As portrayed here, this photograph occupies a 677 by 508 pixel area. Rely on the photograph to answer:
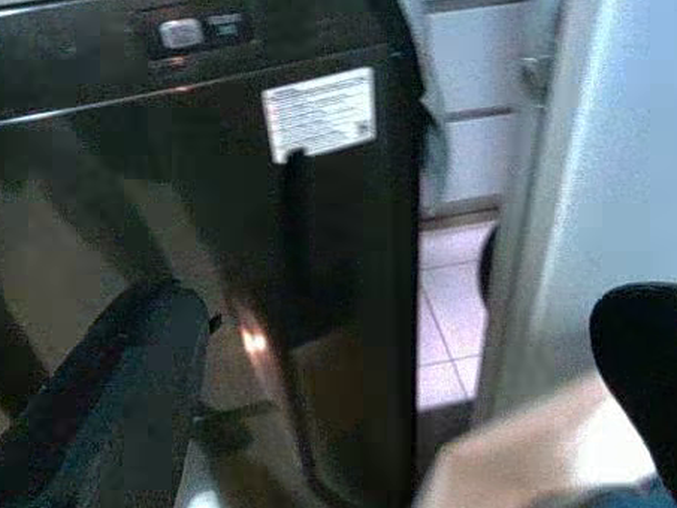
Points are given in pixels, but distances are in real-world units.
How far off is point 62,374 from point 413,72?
0.335 metres

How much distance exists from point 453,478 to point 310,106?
9.14 inches

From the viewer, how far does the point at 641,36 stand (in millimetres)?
264

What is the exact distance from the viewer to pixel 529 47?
33.9cm

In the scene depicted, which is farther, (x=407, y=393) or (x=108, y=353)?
(x=407, y=393)

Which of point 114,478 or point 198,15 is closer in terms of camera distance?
point 114,478

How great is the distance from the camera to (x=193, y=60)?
1.073 feet

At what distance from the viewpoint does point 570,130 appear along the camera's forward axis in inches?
13.03

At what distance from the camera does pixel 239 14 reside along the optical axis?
1.056 feet

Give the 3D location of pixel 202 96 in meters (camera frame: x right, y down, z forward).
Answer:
(-0.075, -0.087, 0.339)

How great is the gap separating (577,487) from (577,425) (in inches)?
1.81

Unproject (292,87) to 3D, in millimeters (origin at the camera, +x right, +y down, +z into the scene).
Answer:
(-27, -96, 350)

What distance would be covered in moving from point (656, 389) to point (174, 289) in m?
0.073

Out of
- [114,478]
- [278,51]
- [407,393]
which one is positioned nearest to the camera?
[114,478]

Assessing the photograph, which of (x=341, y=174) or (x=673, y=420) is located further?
(x=341, y=174)

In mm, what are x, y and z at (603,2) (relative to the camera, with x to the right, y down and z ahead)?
(125, -119, 281)

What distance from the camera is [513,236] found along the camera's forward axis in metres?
0.429

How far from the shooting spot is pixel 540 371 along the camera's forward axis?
45.5 cm

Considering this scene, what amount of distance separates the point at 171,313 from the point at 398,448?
59.3cm

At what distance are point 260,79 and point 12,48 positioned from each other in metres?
0.123

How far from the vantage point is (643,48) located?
26.5 centimetres

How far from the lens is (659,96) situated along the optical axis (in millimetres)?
260

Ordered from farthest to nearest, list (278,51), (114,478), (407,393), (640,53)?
(407,393) > (278,51) > (640,53) > (114,478)
